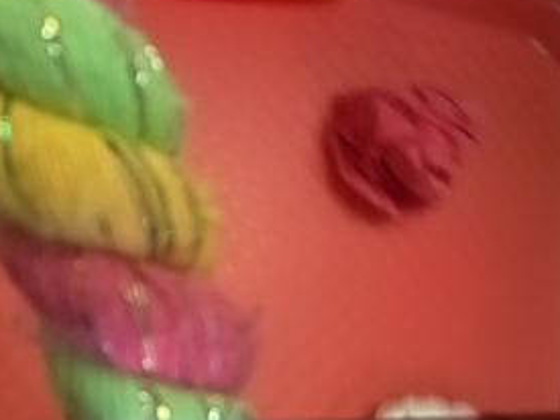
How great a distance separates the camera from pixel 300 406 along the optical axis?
0.228 m

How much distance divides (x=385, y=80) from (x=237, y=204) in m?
0.072

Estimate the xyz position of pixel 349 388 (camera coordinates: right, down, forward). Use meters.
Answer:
(0.024, 0.061, 0.234)

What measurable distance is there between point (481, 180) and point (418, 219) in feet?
0.096

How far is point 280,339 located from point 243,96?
8.3cm

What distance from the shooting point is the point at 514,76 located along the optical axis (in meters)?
0.266

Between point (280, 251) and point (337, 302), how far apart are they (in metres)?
0.027

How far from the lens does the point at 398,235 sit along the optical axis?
0.245m

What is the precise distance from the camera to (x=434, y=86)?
0.251 metres

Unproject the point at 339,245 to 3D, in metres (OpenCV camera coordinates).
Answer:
(0.021, 0.012, 0.238)

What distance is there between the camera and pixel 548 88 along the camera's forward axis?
10.65 inches

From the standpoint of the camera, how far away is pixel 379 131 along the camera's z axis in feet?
0.754

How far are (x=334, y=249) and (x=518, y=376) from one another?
0.086 m

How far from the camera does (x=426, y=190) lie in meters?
0.238

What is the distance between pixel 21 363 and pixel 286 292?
9.0cm

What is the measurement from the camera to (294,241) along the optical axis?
23.3 centimetres

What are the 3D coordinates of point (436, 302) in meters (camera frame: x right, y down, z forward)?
(0.056, 0.033, 0.247)

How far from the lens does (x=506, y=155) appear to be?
10.27 inches
